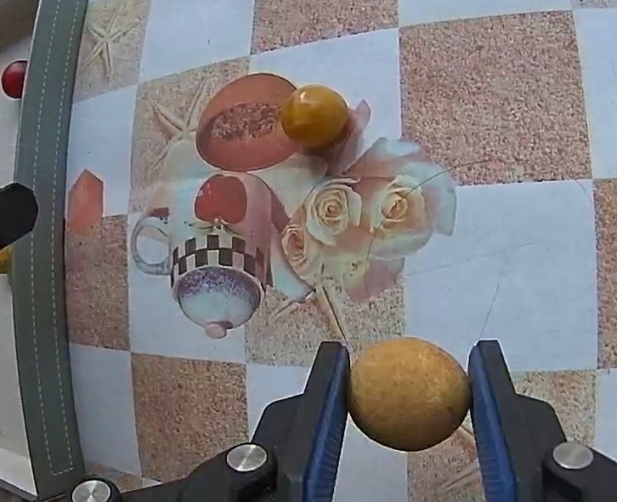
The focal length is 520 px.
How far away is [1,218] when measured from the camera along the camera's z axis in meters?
0.163

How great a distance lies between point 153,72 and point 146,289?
0.342 ft

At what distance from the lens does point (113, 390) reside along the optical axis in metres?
0.244

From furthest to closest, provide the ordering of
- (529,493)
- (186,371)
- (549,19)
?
(186,371), (549,19), (529,493)

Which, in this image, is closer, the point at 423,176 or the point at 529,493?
the point at 529,493

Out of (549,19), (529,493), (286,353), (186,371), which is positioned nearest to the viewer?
(529,493)

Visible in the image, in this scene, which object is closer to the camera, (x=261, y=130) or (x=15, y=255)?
(x=261, y=130)

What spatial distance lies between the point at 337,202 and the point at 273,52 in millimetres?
73

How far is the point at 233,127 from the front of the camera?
21.7 cm

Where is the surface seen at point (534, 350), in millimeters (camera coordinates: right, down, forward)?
(75, 35, 162)

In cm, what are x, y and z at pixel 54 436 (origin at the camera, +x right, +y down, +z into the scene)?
(-13.8, 9.7, 24.3)

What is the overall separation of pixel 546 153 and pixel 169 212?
16.0 cm

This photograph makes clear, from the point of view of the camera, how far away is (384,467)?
0.599 ft

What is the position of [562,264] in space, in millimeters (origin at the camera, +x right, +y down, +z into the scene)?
(83, 5, 159)

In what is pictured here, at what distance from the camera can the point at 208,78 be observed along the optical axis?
0.225 m

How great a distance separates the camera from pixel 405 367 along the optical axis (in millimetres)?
108

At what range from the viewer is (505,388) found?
3.66 inches

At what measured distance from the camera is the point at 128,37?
25.3 centimetres

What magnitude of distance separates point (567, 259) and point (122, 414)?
0.697ft

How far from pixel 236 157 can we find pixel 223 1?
0.079 m

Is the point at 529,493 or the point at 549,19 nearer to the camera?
the point at 529,493

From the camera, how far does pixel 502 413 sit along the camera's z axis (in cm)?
8.5

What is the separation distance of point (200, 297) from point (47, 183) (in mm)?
114
